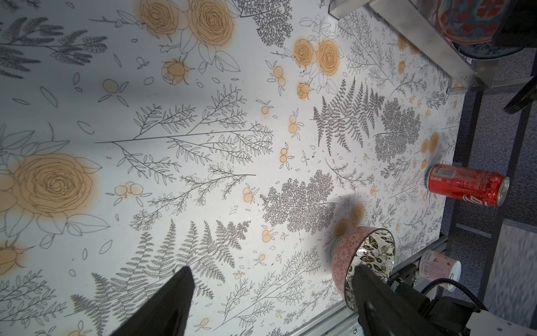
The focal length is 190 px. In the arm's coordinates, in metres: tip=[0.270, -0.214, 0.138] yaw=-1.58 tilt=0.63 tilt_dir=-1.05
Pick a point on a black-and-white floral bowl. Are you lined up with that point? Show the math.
Black-and-white floral bowl: pixel (348, 249)
Going straight down, the gripper lands at: (209, 202)
Error right in the image: about 0.168 m
Error up in the image: about -0.079 m
Image right, in the arm's axes = (cos(yaw), sin(yaw)) = (cos(-1.58), sin(-1.58)) = (-0.009, -1.000)
Image up, in the arm's axes = (-sin(yaw), cos(yaw)) = (1.000, -0.009)
Move = error right * image right + error up * image up = 0.168 * (-0.009, -1.000) + (-0.079) * (1.000, -0.009) = (-0.081, -0.167) m
New position = tip + move = (0.270, -0.214) + (-0.081, -0.167) = (0.189, -0.381) m
Length of the move = sqrt((-0.081)^2 + (-0.167)^2) = 0.186 m
Lined up (within 0.02 m)? 0.186 >= 0.02, so no
